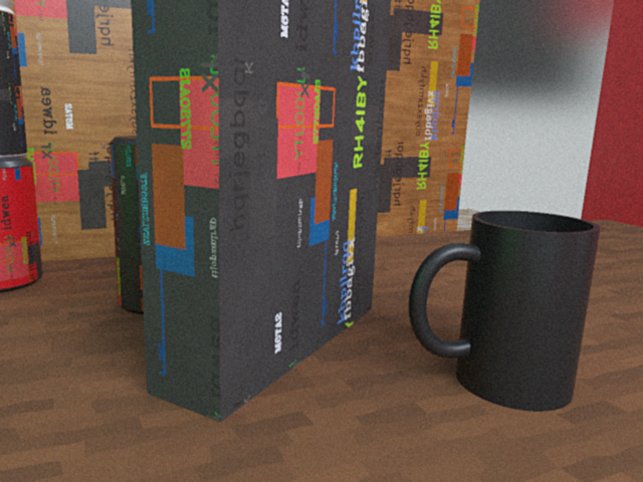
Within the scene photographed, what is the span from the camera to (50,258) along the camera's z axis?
0.867m

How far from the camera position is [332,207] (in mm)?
352

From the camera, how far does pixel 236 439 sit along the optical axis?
0.261 meters

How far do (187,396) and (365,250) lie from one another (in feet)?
0.599

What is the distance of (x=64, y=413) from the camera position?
274 millimetres

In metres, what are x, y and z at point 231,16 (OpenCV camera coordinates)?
(-0.040, -0.099, 0.236)

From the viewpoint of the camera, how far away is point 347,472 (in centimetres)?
24.3

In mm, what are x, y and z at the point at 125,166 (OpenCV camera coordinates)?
(-141, -54, 381)

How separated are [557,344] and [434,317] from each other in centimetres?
14.3

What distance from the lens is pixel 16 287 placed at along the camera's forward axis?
1.467 feet

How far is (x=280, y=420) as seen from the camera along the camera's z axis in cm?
28.0

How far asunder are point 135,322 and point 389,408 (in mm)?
202

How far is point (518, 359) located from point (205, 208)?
0.604ft

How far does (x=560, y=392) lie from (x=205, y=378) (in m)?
0.191

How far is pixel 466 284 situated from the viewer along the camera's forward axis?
0.322 m

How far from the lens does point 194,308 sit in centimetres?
26.7

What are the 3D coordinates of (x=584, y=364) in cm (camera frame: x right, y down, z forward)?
(17.0, 8.0, 36.5)

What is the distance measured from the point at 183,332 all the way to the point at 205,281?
34 mm
